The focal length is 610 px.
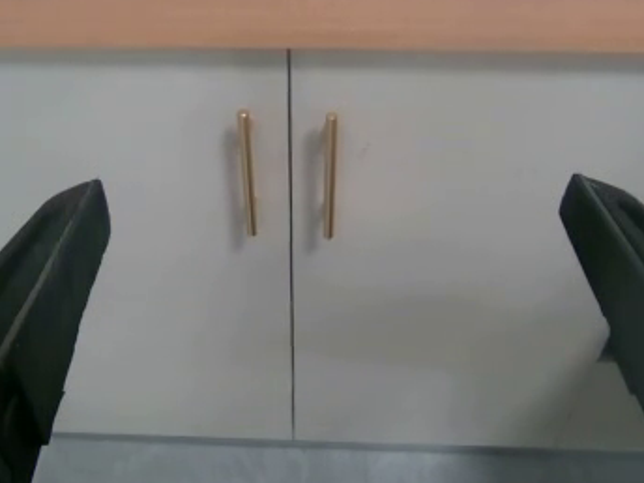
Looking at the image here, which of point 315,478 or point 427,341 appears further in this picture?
point 315,478

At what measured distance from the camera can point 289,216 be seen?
2.231ft

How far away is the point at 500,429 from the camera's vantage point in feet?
3.21

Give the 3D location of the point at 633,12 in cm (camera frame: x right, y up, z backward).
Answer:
(29.4, 21.7, -58.4)

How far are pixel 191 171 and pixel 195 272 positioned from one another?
15.3 centimetres

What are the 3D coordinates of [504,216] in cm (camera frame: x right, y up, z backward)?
(19.9, 2.7, -68.0)

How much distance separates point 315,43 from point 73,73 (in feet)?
0.75

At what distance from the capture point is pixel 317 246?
71.1 centimetres

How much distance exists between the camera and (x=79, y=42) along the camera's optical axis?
52.7 cm

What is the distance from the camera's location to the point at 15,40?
0.53 meters

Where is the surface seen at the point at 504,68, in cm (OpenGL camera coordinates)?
(16.4, 15.6, -55.7)

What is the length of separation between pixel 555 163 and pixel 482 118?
0.10 m

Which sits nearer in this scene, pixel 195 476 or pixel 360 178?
pixel 360 178

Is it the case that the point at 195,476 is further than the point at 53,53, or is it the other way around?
the point at 195,476

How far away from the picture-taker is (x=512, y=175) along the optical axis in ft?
2.10

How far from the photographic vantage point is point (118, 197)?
65.7 centimetres

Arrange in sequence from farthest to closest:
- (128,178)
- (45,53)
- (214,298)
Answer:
(214,298)
(128,178)
(45,53)

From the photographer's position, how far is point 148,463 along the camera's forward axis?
109.6cm

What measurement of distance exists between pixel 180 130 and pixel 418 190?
0.833ft

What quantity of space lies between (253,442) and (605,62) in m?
0.87

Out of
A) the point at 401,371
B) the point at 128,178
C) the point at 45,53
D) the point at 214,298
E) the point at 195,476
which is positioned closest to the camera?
the point at 45,53

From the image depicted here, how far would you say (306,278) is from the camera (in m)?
0.74

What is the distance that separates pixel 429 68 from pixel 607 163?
0.22m
